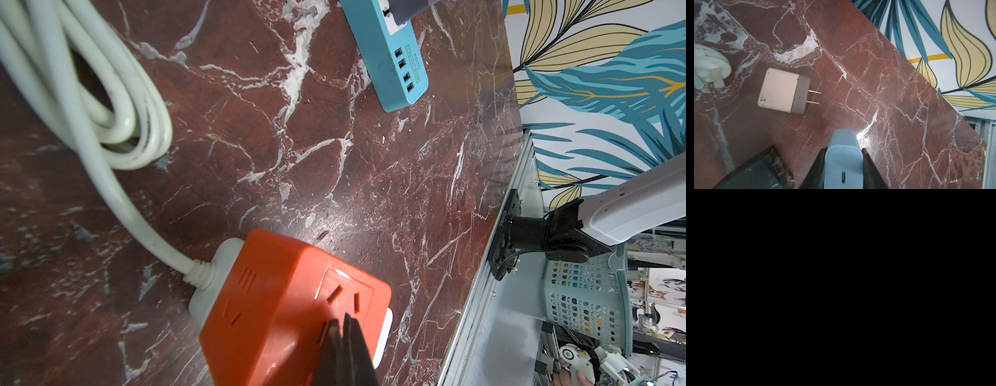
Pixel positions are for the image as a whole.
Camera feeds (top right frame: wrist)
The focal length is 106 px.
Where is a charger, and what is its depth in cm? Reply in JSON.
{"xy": [780, 91], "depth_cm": 11.3}
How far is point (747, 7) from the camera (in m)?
0.133
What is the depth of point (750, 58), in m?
0.129
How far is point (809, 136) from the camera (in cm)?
14.2
